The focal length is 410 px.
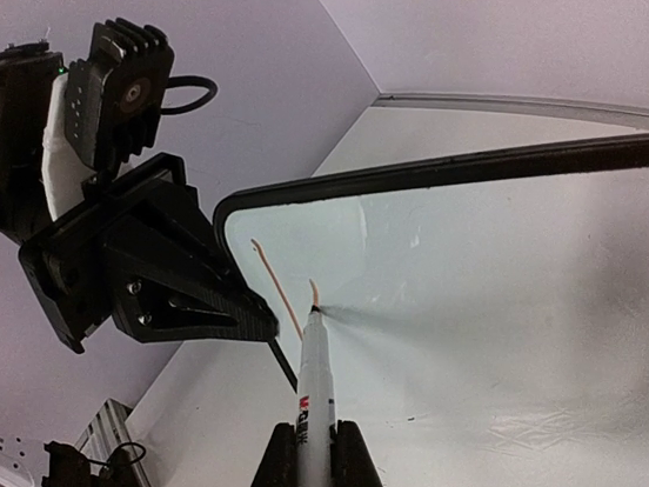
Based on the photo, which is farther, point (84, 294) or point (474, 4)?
point (474, 4)

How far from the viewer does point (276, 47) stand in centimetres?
62.1

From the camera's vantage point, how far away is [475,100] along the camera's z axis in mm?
585

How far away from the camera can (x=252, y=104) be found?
62.3 centimetres

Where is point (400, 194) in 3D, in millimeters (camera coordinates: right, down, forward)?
(19, -12, 101)

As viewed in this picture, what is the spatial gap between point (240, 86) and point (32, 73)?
47.3 centimetres

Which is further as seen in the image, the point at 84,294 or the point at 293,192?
the point at 84,294

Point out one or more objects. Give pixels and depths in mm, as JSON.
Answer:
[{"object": "white marker", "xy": [315, 379], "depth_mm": 106}]

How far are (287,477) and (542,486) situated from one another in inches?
11.27

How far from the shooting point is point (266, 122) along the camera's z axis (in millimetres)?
646

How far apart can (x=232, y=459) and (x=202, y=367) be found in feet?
0.530

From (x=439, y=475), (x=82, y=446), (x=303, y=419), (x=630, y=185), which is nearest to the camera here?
(x=630, y=185)

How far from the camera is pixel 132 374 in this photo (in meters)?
0.591

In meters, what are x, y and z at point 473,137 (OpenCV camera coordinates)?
(0.206, -0.146, 0.522)

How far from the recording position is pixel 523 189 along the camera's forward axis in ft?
0.269

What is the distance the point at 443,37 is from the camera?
54.4cm

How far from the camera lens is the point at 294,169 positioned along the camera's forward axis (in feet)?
2.304

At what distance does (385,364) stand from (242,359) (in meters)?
0.399
